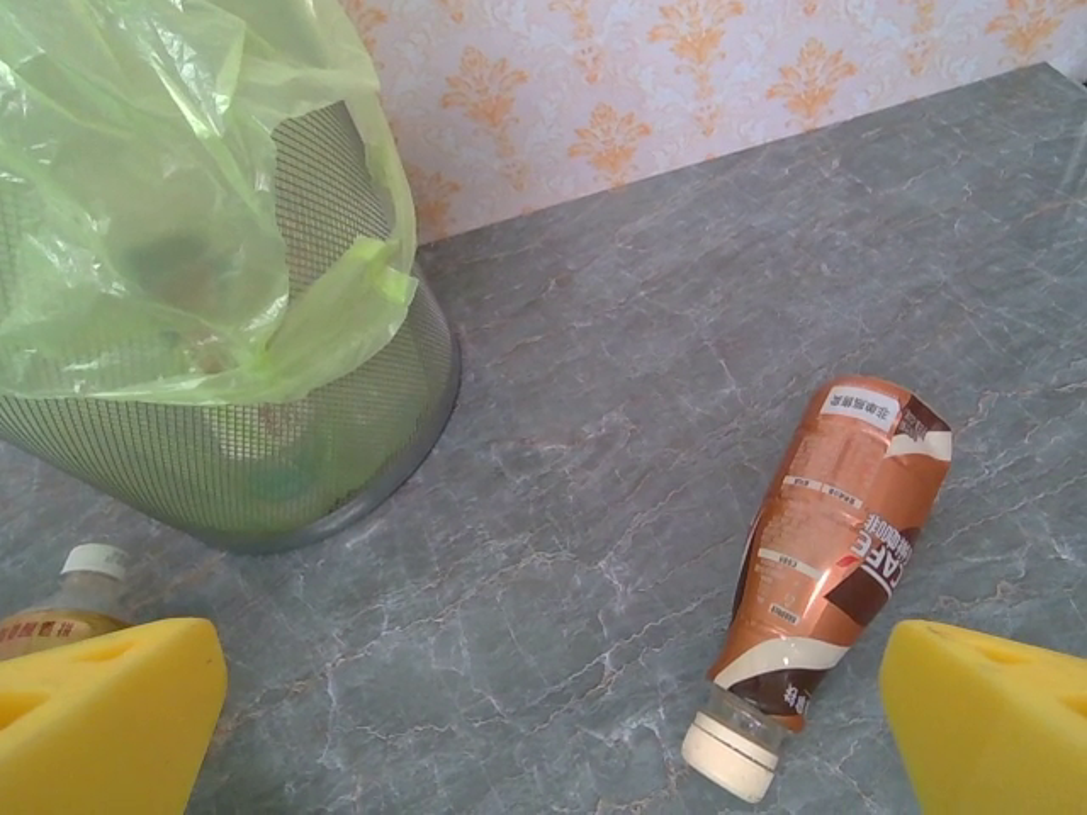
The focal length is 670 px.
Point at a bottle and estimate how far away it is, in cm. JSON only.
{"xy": [851, 496], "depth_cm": 24.6}
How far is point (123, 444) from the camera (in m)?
0.282
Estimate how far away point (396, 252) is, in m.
0.294
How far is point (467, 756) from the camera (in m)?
0.284
